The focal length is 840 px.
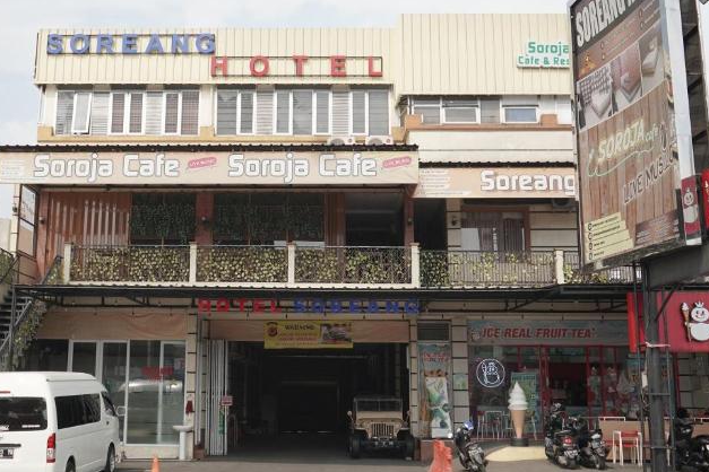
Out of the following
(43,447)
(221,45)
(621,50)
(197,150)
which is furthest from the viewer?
(221,45)

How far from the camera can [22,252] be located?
2085cm

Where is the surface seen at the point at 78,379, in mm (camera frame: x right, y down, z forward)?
(-5281, 2765, 15851)

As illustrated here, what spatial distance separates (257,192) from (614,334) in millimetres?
9963

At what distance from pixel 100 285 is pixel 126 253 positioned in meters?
1.50

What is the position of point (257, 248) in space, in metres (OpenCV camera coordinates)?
(-2.47, 0.33, 21.31)

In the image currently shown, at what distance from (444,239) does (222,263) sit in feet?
20.0

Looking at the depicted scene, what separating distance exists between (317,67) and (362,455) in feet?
35.1

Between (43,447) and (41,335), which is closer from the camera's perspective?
(43,447)

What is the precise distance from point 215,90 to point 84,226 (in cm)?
539

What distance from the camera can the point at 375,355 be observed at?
28759 millimetres

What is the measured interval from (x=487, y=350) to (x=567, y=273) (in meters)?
2.89

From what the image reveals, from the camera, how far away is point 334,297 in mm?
20005

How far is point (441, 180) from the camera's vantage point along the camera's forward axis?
20.9 m

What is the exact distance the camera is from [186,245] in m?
20.9

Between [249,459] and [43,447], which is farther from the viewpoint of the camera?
[249,459]

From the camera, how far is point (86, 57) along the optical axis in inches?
931

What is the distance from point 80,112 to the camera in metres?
23.6

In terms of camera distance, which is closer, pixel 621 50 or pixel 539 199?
pixel 621 50

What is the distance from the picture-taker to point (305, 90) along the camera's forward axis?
79.0 feet

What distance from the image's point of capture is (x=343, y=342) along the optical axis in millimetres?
21773

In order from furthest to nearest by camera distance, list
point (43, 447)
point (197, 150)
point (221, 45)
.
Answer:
1. point (221, 45)
2. point (197, 150)
3. point (43, 447)

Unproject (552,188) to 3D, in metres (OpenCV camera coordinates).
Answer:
(4.77, -1.17, 20.96)
